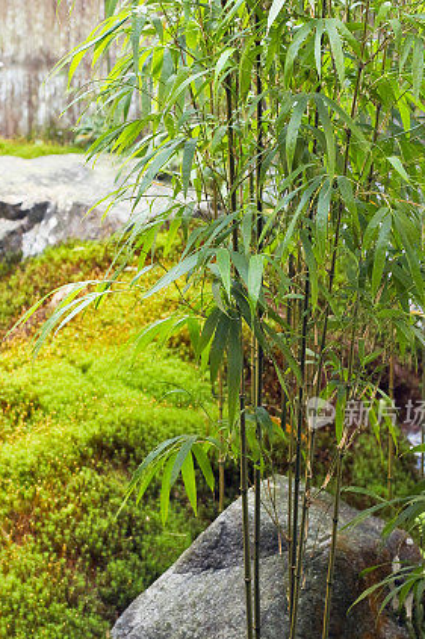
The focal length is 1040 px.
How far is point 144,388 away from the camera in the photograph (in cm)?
417

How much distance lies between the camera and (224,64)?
1984 millimetres

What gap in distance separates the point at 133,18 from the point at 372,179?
0.58 meters

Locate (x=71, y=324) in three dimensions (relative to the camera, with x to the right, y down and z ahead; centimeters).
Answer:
(-65, 2, 477)

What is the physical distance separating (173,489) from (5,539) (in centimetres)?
61

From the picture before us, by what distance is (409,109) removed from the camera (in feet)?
7.10

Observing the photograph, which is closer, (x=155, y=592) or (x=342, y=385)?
(x=342, y=385)

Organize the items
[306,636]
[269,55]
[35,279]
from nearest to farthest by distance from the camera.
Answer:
[269,55]
[306,636]
[35,279]

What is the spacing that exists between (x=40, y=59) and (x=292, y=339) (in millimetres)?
6217

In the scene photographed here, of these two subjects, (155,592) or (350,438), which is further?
(155,592)

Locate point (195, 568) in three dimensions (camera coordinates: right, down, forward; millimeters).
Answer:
(-47, 726, 2992)

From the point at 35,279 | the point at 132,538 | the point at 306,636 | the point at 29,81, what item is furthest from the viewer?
the point at 29,81

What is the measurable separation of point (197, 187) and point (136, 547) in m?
1.55

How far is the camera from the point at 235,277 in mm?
2066

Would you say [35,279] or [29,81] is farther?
[29,81]

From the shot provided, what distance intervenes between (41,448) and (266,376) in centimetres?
107

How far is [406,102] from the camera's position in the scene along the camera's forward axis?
215 centimetres

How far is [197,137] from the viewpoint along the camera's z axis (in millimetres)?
2171

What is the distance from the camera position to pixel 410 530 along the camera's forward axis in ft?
9.94

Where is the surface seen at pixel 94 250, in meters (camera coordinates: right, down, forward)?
(-0.61, -0.35, 5.41)

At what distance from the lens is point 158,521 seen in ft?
11.3

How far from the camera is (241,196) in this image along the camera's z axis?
8.09ft

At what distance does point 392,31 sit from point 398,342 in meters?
0.66
